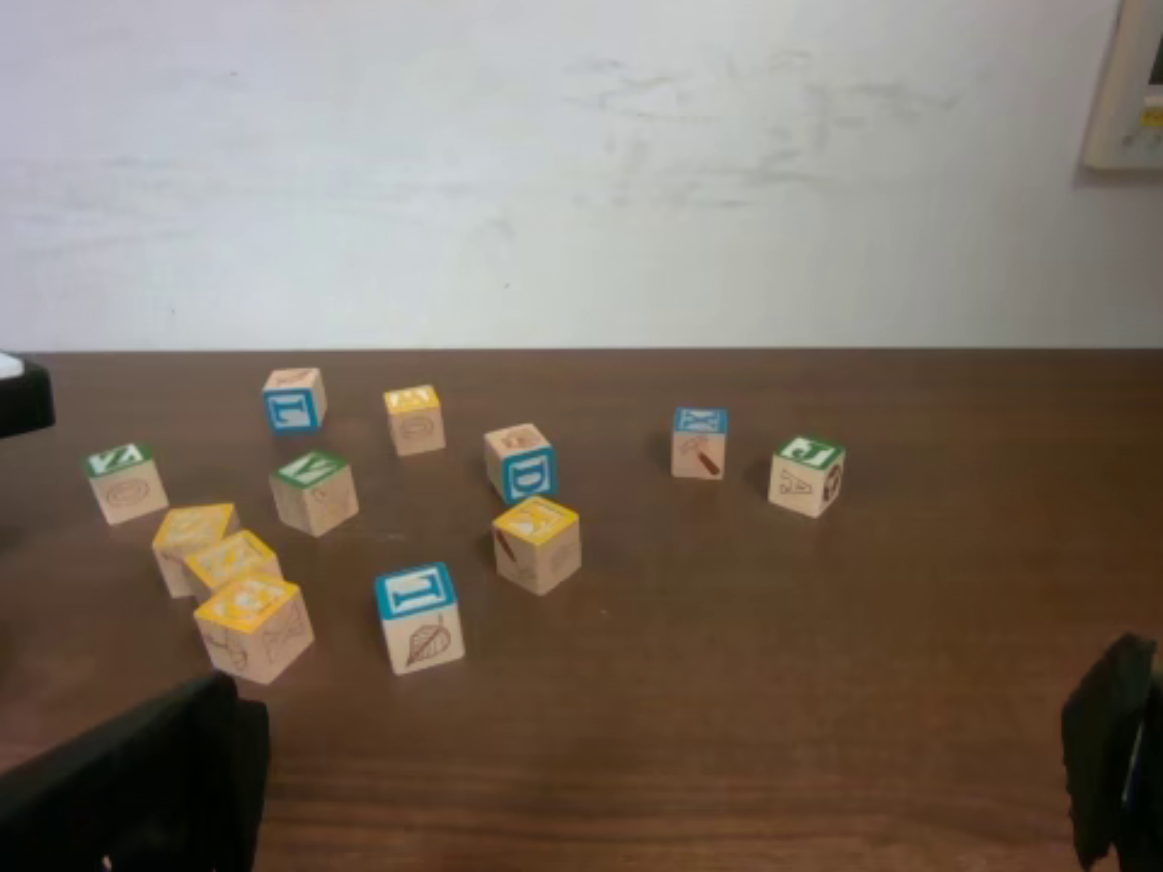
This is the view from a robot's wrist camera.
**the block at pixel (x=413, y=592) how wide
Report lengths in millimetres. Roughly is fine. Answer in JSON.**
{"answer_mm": 29}

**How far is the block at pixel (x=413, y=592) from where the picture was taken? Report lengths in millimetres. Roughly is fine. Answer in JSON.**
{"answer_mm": 327}

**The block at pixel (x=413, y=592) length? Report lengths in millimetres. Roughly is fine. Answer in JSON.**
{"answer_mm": 42}

